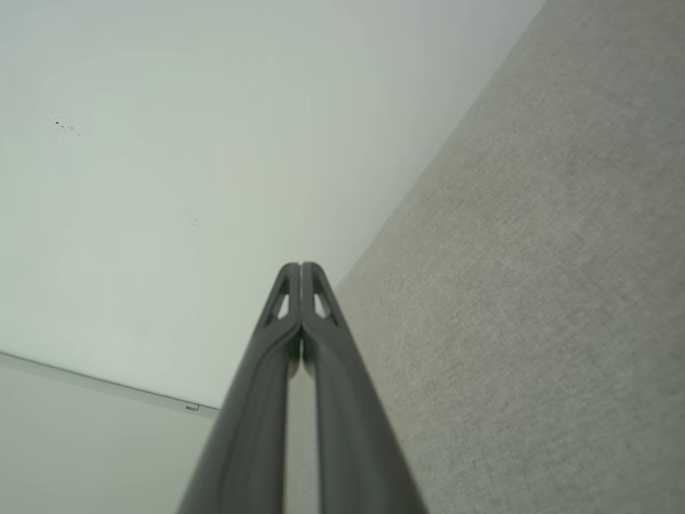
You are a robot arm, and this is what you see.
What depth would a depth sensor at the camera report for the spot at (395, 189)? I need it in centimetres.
62.2 centimeters from the camera.

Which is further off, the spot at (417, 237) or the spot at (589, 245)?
The spot at (417, 237), it's more distant.

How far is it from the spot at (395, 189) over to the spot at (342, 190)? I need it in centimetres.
That's roughly 9.1 centimeters.

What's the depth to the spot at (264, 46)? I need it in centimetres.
Depth: 48.6 centimeters.

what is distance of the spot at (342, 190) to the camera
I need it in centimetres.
Its depth is about 61.9 centimeters.

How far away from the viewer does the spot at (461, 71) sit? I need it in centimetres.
52.1 centimeters or so.

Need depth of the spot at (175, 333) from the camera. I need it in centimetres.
The depth is 82.2 centimeters.

